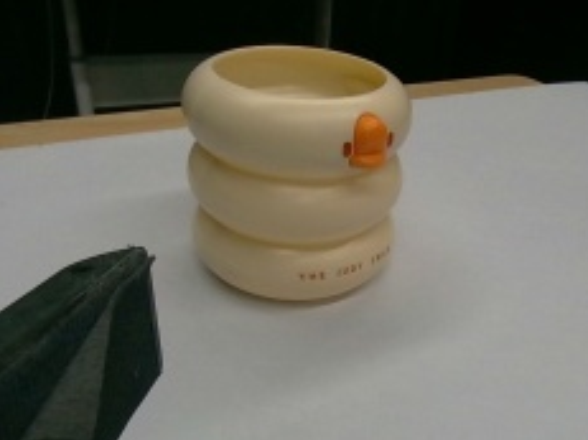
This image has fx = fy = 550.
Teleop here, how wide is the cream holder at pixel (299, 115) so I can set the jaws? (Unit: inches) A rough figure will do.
4 inches.
